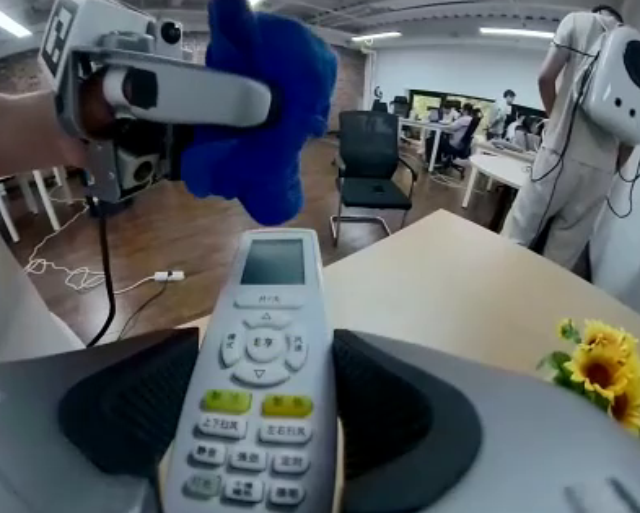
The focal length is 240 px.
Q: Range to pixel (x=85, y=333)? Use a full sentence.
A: The z-distance from the camera to pixel (x=85, y=333) is 936 mm.
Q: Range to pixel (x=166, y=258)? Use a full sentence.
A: The z-distance from the camera to pixel (x=166, y=258) is 1506 mm.
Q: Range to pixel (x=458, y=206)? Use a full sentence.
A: The z-distance from the camera to pixel (x=458, y=206) is 2704 mm.
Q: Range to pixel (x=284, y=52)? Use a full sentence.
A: The z-distance from the camera to pixel (x=284, y=52) is 83 mm.
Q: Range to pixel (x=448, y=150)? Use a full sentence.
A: The z-distance from the camera to pixel (x=448, y=150) is 3465 mm.
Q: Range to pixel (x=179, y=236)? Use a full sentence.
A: The z-distance from the camera to pixel (x=179, y=236) is 1721 mm.
